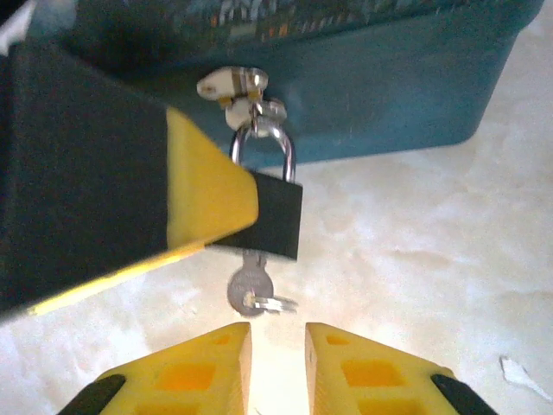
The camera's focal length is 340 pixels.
Input: Reading the photo row by row from the top, which of the padlock near <278, 217> or the pale hasp near <232, 84> would you reach first?
Output: The pale hasp.
Input: Measuring distance in pixels from the image's bottom edge, which of the padlock near <278, 217> or the key near <250, 287> is closer?
Output: The key.
Input: Would the NumPy slice img[:, img.shape[1] // 2:] include the part of the blue box near <389, 86>?
Output: Yes.
Input: Swinging the camera right or left would put the blue box near <389, 86> closer to the centre of view. Which is it?
Output: Right.
